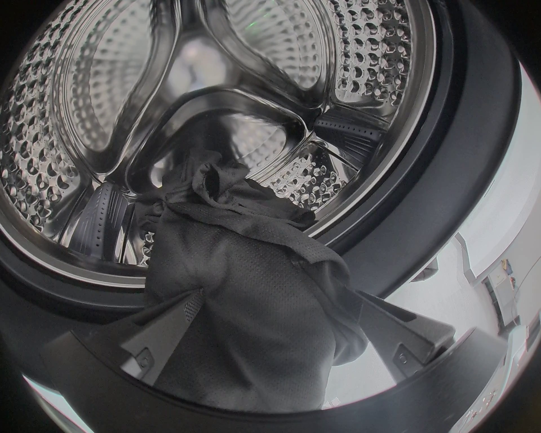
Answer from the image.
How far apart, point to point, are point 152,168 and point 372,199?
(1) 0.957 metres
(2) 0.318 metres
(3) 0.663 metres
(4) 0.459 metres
2
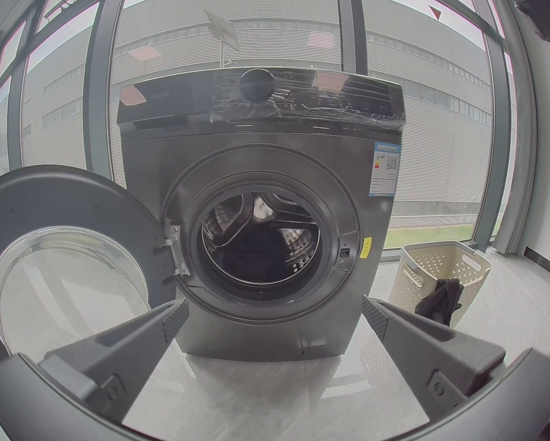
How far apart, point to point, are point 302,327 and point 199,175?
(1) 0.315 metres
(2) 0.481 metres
2
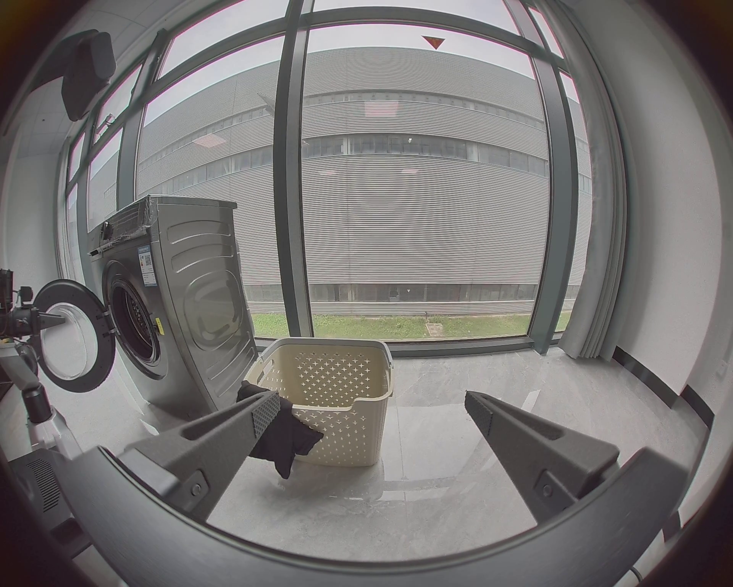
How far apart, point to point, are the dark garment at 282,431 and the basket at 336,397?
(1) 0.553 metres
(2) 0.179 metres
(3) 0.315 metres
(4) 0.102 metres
3
